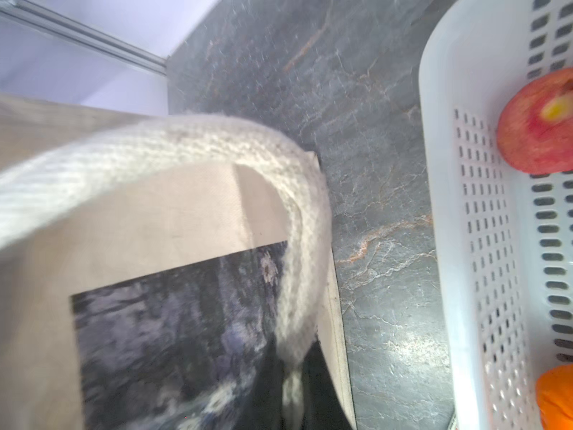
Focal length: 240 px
### Measure the spot at pixel (x=419, y=260) to the spot at pixel (x=367, y=272), straight line. Give it in centimeters. Roughly is fine. Say it as you would aloud.
six centimetres

### Order the spot at pixel (x=419, y=260) and the spot at pixel (x=442, y=119) by distance to the camera: which is closest?
the spot at pixel (x=442, y=119)

### Estimate how far from the lens the spot at pixel (x=503, y=144) is. Give it in centimeters. Roughly is fine. Say it as you would aloud.
sixteen centimetres

### Tell me how far into the scene the spot at pixel (x=367, y=272) sits, measured from the camera. Give it in centimeters. Roughly is fine. Say it as you would aloud.
twenty-seven centimetres

